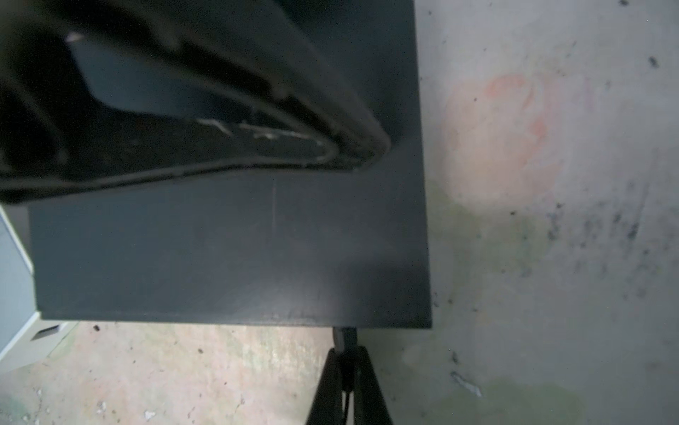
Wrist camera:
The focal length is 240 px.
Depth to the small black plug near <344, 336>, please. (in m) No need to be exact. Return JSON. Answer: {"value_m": 0.09}
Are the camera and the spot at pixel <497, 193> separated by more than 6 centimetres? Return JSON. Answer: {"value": true}
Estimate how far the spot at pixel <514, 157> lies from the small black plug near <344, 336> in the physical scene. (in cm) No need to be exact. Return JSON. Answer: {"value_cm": 9}
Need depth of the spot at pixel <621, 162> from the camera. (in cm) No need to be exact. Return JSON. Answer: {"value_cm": 8}
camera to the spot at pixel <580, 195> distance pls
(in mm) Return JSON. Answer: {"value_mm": 83}
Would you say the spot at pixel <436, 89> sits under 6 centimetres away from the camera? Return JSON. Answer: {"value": false}
